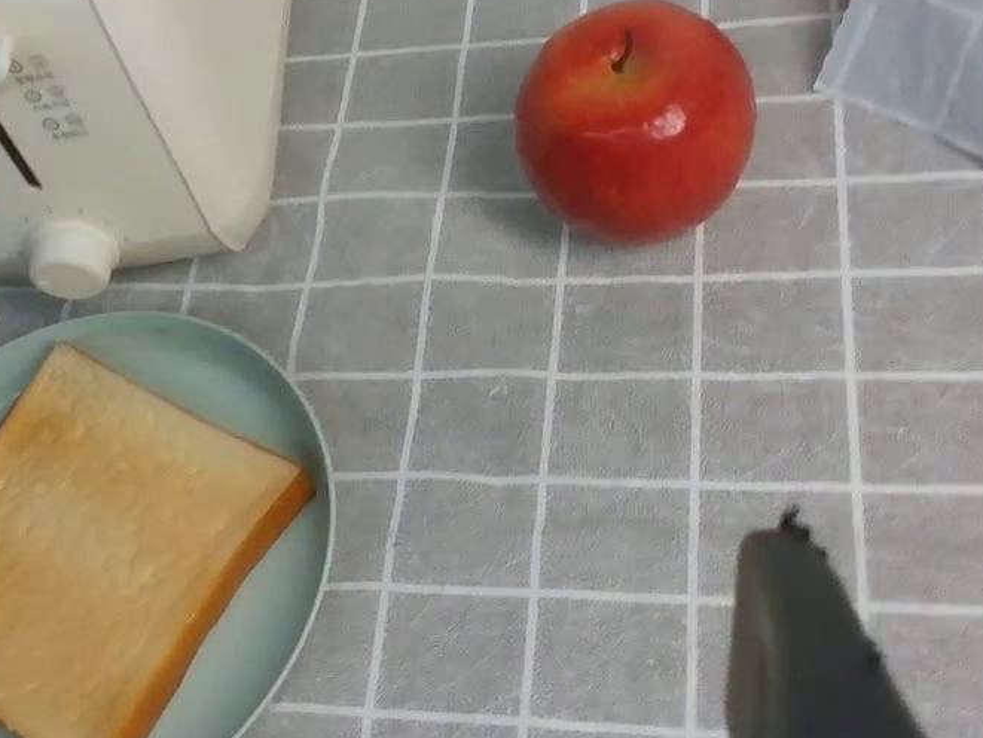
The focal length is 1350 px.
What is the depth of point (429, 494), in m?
0.45
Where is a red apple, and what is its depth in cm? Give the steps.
Position in the image: (637, 115)
Endpoints: (636, 0), (636, 243)
Apparent span = 243 − 0 = 243 px
True span ≈ 8.1 cm
Distance from the camera = focal length × true span ÷ apparent span = 1350 × 8.1 ÷ 243 = 45.0 cm
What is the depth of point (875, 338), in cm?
44.5
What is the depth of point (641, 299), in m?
0.48
